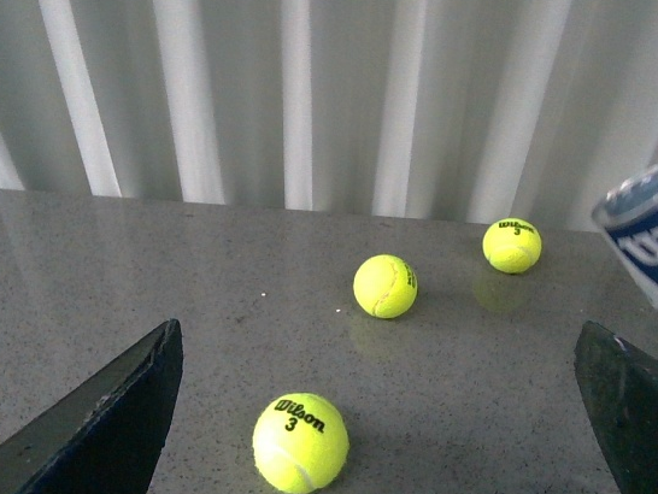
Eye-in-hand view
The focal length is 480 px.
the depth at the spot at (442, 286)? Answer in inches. roughly 22.6 inches
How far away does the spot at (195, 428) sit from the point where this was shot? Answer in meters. roughly 0.389 meters
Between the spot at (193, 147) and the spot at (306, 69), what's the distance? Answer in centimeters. roughly 19.8 centimeters
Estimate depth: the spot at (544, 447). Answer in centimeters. roughly 39.0 centimeters
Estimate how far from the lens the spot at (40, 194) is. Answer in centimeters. roughly 72.1 centimeters
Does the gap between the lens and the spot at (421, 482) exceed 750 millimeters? no
